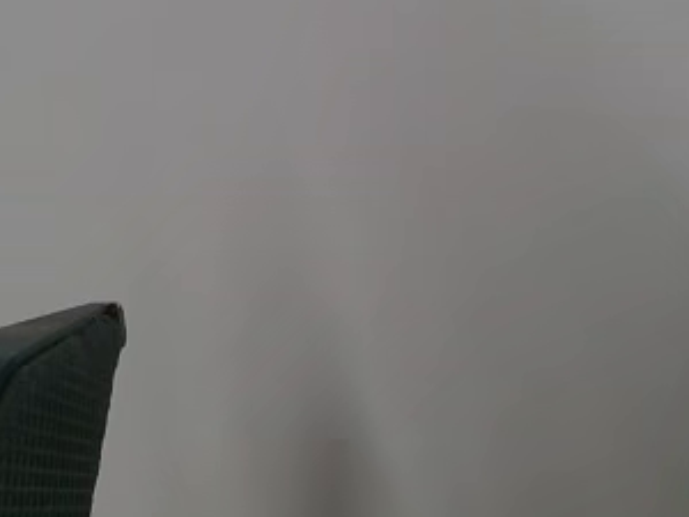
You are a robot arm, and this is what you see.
Can you measure the point at column 283, row 235 to the point at column 292, row 446 in millimeters? -> 48 mm
Can you measure the point at column 329, row 290 to the point at column 359, row 311 in millimeters? -> 8 mm
Can you measure the point at column 322, row 423 to the point at column 244, row 433 in millimeters? -> 13 mm
Can you tell how much farther the camera is from the point at column 283, row 235 than from the point at column 292, row 446 in millimeters? -> 31 mm
What's the range from the camera to the point at column 244, row 433 in millimeters? -> 155 mm
